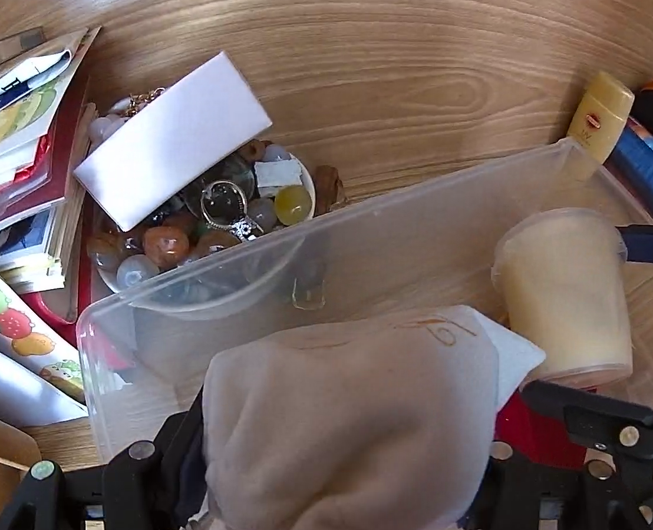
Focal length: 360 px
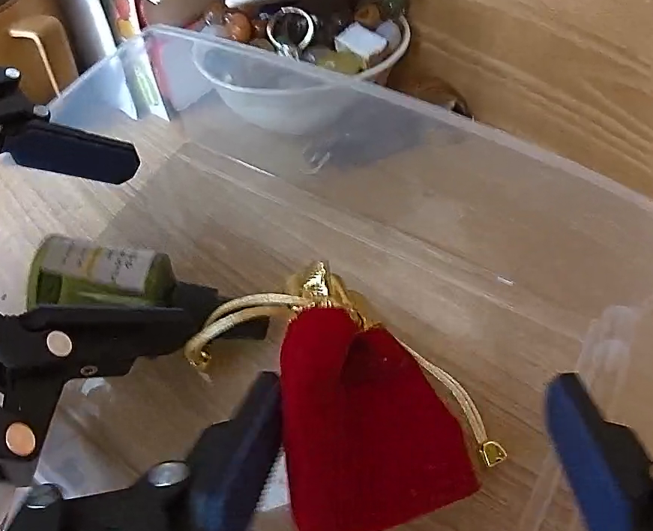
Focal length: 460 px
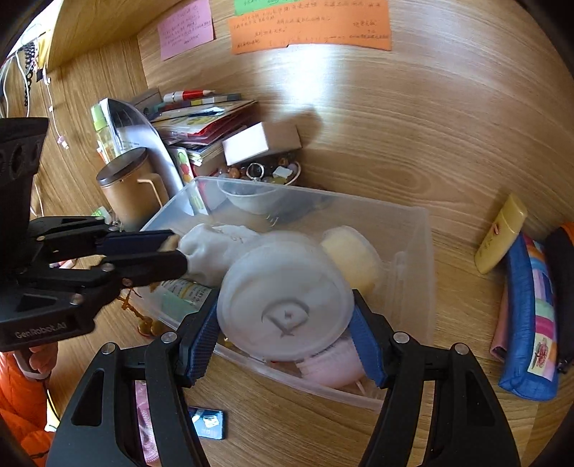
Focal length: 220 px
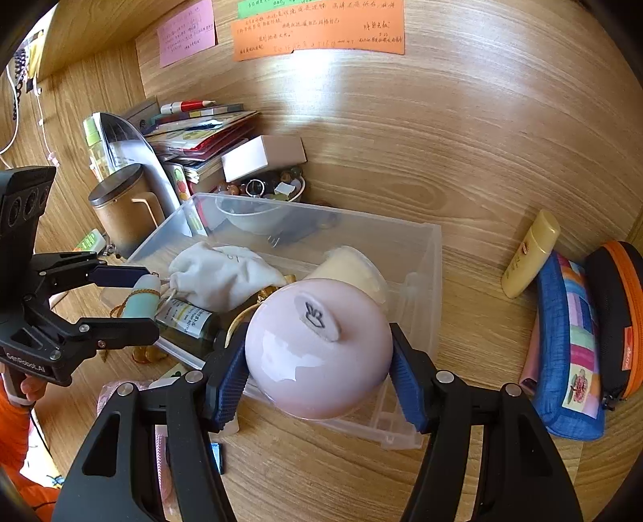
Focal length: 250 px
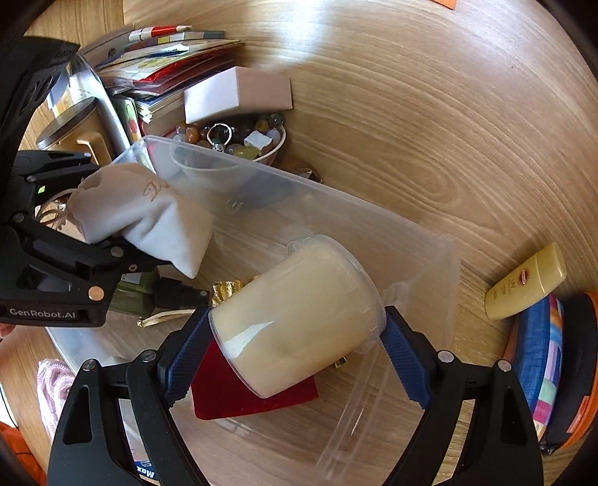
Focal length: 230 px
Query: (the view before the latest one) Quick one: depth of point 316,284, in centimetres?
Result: 10.2 cm
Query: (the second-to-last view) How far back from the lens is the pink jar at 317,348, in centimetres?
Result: 8.0 cm
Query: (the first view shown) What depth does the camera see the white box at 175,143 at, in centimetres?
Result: 11.4 cm
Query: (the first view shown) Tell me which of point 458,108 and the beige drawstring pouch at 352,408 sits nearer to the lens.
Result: the beige drawstring pouch at 352,408
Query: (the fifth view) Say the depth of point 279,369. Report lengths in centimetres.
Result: 8.4 cm
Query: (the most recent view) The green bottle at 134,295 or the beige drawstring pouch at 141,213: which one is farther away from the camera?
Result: the green bottle
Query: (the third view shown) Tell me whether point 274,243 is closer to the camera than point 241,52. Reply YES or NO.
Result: YES
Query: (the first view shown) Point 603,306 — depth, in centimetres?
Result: 10.8 cm
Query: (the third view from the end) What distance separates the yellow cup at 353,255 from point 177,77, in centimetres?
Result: 41.3 cm
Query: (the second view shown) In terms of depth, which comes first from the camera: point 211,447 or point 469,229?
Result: point 211,447
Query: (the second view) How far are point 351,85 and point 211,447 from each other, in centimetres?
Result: 12.5 cm
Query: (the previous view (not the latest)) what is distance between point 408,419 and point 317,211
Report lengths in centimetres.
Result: 17.6 cm
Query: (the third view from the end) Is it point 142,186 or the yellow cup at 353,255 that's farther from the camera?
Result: point 142,186
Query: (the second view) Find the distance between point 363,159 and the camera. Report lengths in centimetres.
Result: 18.9 cm
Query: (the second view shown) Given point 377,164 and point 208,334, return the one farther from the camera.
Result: point 377,164
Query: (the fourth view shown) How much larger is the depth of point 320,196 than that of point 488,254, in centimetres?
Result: 6.5 cm
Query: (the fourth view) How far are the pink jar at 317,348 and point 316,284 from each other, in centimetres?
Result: 3.0 cm
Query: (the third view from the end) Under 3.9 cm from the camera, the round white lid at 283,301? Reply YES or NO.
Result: NO
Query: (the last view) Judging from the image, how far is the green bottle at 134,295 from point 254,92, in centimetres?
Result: 16.4 cm
